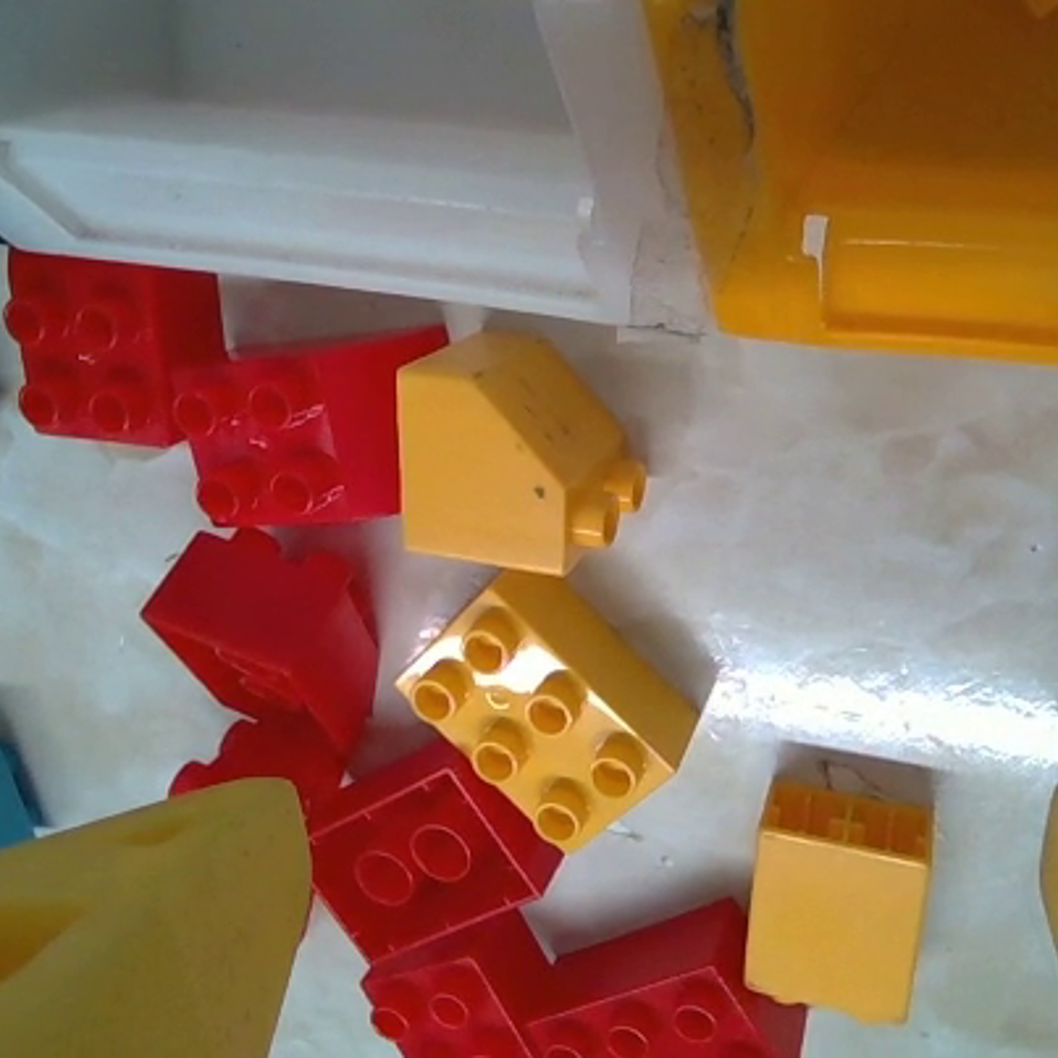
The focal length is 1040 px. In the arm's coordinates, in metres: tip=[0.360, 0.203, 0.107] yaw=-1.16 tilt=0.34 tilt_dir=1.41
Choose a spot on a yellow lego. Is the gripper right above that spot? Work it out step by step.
Yellow lego: pixel (531, 689)
Going straight down, the gripper lands at: (826, 496)
Error right in the picture ≈ -0.050 m
Error up in the picture ≈ -0.035 m
Picture right, in the arm's axes = (cos(yaw), sin(yaw)) = (cos(-1.16), sin(-1.16)) = (0.399, -0.917)
Picture up, in the arm's axes = (-sin(yaw), cos(yaw)) = (0.917, 0.399)
Move = error right × picture right + error up × picture up = -0.050 × (0.399, -0.917) + (-0.035) × (0.917, 0.399) = (-0.052, 0.032) m
Target = tip + move = (0.360, 0.203) + (-0.052, 0.032) = (0.308, 0.235) m
Distance to move = √((-0.052)² + 0.032²) = 0.061 m
Lined up (within 0.02 m)? 0.061 ≥ 0.02, so no
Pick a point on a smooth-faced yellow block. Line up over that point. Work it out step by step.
Smooth-faced yellow block: pixel (841, 886)
Going straight down, the gripper lands at: (826, 496)
Error right in the picture ≈ 0.007 m
Error up in the picture ≈ -0.070 m
Picture right, in the arm's axes = (cos(yaw), sin(yaw)) = (cos(-1.16), sin(-1.16)) = (0.399, -0.917)
Picture up, in the arm's axes = (-sin(yaw), cos(yaw)) = (0.917, 0.399)
Move = error right × picture right + error up × picture up = 0.007 × (0.399, -0.917) + (-0.070) × (0.917, 0.399) = (-0.061, -0.034) m
Target = tip + move = (0.360, 0.203) + (-0.061, -0.034) = (0.299, 0.169) m
Distance to move = √((-0.061)² + (-0.034)²) = 0.070 m
Lined up already (within 0.02 m)? 0.070 ≥ 0.02, so no
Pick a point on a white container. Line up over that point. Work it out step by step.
White container: pixel (321, 40)
Going straight down, the gripper lands at: (826, 496)
Error right in the picture ≈ -0.090 m
Error up in the picture ≈ 0.079 m
Picture right, in the arm's axes = (cos(yaw), sin(yaw)) = (cos(-1.16), sin(-1.16)) = (0.399, -0.917)
Picture up, in the arm's axes = (-sin(yaw), cos(yaw)) = (0.917, 0.399)
Move = error right × picture right + error up × picture up = -0.090 × (0.399, -0.917) + 0.079 × (0.917, 0.399) = (0.037, 0.114) m
Target = tip + move = (0.360, 0.203) + (0.037, 0.114) = (0.397, 0.317) m
Distance to move = √(0.037² + 0.114²) = 0.120 m
Lined up already (within 0.02 m)? 0.120 ≥ 0.02, so no
